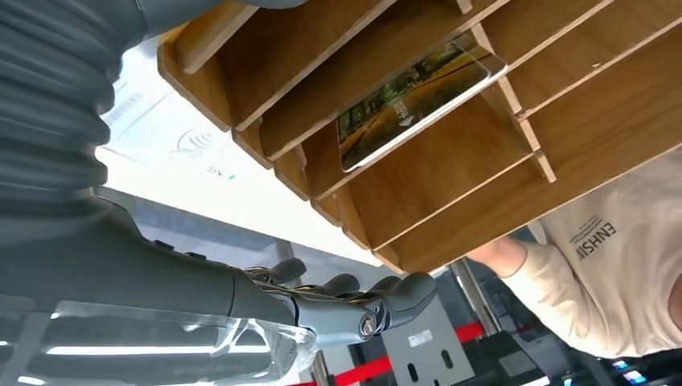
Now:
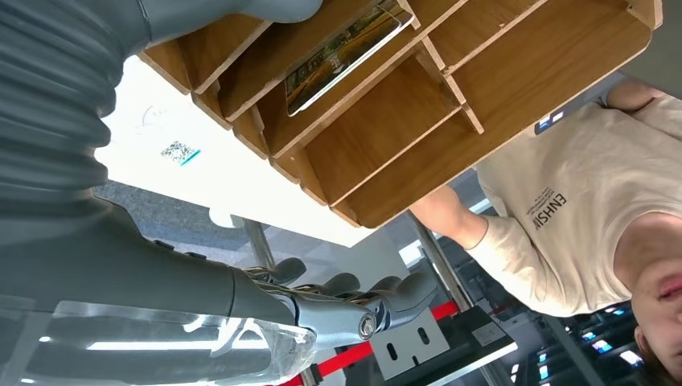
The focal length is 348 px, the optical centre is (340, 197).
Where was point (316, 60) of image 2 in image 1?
[375, 101]
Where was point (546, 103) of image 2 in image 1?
[635, 153]
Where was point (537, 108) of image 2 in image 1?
[623, 159]
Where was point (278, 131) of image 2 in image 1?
[322, 170]
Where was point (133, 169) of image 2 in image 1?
[165, 190]
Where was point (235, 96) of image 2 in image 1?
[279, 135]
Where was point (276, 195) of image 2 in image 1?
[307, 217]
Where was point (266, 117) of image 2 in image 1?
[309, 152]
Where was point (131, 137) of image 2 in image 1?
[164, 160]
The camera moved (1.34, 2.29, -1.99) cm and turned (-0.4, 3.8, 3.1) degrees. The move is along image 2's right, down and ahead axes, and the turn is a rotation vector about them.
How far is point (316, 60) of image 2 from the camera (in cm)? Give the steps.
Same point in image 1: (375, 101)
Lens distortion: small
Corrected for the turn = (375, 101) rotated by (0.4, -3.8, -3.1) degrees = (347, 98)
Disparity in y = 98 - 60 = 38 px
Pixels from centre = 98 - 197 = -99 px
Depth = (focal length * move down - pixels from centre * move ahead) / disparity = (348 * 2.29 - (-99) * (-1.99)) / 38 = (796.92 - 197.01) / 38 = 599.91 / 38 = 15.8 cm
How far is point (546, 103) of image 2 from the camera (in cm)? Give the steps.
Same point in image 1: (635, 153)
Lens distortion: small
Corrected for the turn = (635, 153) rotated by (0.4, -3.8, -3.1) degrees = (595, 138)
Disparity in x = 595 - 546 = 49 px
Pixels from centre = 595 - 340 = 255 px
Depth = (focal length * move right - pixels from centre * move ahead) / disparity = (348 * 1.34 - 255 * (-1.99)) / 49 = (466.32 - (-507.45)) / 49 = 973.77 / 49 = 19.9 cm
